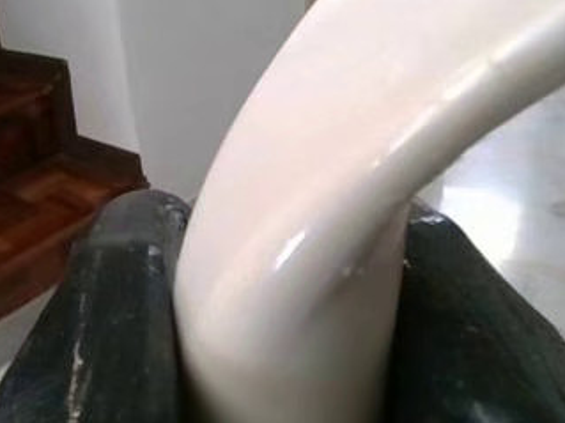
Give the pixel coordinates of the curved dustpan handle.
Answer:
[353,167]

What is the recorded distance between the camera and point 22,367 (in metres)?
0.062

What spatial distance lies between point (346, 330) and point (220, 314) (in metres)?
0.010

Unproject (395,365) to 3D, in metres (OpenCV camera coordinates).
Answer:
(0.010, 0.014, 0.065)

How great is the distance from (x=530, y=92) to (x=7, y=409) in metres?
0.057

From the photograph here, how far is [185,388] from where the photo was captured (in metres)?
0.064

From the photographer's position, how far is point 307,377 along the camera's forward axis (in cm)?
6.1

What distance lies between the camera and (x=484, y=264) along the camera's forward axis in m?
0.075

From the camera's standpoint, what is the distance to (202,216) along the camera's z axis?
6.3 cm

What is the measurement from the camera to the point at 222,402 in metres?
0.062

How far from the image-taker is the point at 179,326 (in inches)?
2.52

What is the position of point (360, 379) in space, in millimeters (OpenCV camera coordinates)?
(7, 15, 63)

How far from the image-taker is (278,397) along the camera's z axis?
0.061m
